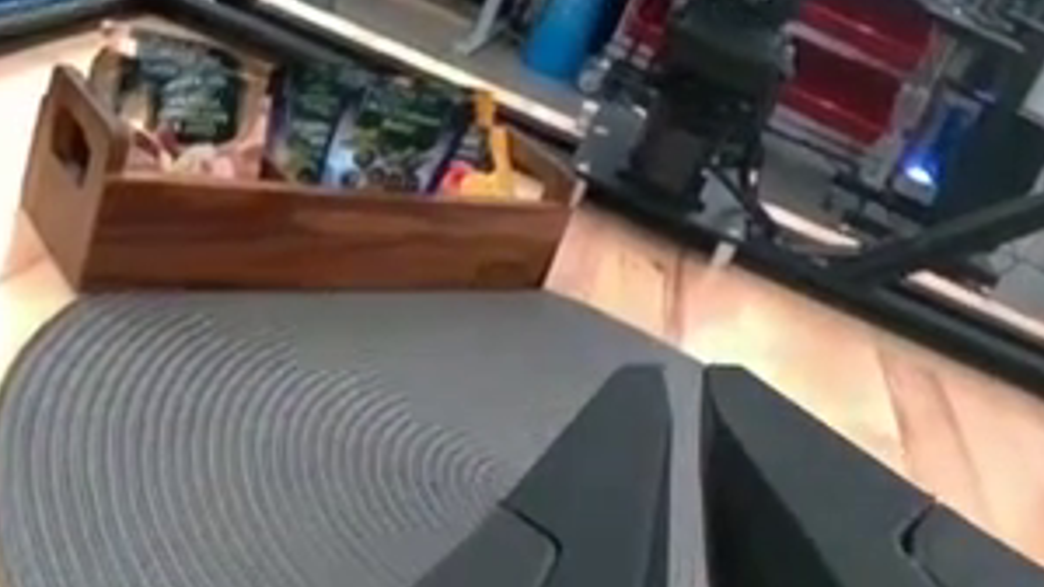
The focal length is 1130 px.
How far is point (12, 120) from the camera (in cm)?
54.0
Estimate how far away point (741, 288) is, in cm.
72.9
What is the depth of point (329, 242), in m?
0.494
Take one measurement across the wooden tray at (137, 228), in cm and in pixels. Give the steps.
Real size ≈ 25.1 cm
Opposite edges: (25, 171), (557, 250)
Size in pixels = sqrt((557 - 25)^2 + (250 - 171)^2) = 538 px
